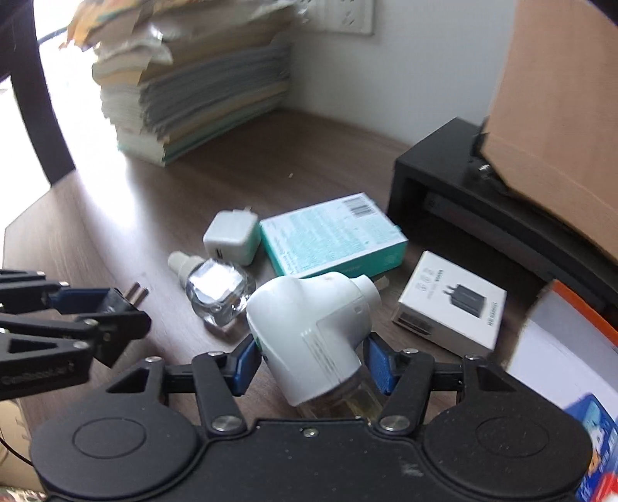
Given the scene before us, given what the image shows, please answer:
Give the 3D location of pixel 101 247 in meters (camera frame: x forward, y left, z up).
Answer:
(0.264, 0.237, 0.027)

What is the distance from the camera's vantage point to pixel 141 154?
0.397 metres

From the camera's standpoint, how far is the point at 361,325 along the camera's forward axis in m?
0.122

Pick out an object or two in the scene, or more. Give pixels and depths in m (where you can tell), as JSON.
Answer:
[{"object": "white plug-in vaporizer", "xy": [309, 328], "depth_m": 0.112}, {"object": "white charger box", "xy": [450, 305], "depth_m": 0.183}, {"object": "orange-edged white box", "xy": [560, 348]}]

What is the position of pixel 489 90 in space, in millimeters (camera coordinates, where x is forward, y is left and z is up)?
(269, -237, 238)

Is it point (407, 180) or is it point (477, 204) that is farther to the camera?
point (407, 180)

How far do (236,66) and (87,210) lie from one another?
31.7 cm

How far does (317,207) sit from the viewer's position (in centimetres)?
24.4

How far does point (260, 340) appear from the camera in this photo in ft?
0.382

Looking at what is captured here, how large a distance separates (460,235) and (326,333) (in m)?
0.219

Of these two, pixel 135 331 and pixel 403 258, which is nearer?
pixel 135 331

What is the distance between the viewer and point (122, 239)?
0.886 feet

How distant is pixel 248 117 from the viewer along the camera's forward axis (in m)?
0.464

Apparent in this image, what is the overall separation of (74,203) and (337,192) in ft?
1.323

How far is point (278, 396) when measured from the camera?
17.1 cm

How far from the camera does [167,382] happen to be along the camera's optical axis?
8.1cm

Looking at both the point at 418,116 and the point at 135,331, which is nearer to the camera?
the point at 135,331

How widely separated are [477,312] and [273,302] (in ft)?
0.485
